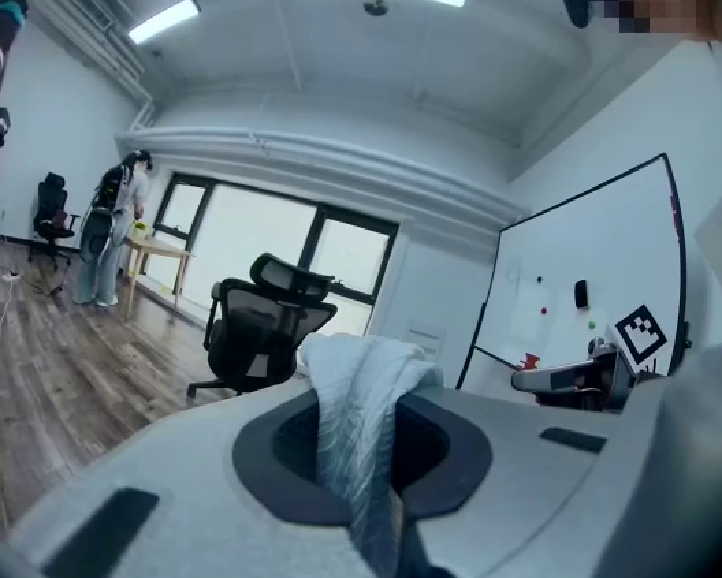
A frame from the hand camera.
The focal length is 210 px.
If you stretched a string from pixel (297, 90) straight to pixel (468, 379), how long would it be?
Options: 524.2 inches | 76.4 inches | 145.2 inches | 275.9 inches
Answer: 145.2 inches
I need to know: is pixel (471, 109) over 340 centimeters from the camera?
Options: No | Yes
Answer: No
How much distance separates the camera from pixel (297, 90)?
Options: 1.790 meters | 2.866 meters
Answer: 1.790 meters
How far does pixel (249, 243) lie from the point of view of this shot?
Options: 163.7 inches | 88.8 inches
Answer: 88.8 inches
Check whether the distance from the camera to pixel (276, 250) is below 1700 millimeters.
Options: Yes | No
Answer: No
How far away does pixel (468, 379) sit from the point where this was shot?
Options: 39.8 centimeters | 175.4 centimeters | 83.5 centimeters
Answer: 175.4 centimeters
